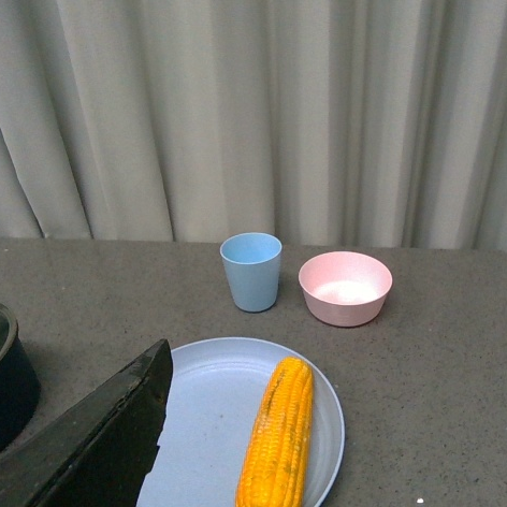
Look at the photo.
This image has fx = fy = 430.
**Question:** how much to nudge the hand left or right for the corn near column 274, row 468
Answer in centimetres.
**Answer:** 3.1 centimeters left

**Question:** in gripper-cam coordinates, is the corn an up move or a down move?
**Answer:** Down

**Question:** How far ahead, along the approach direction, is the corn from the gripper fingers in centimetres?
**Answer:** 11.8 centimeters

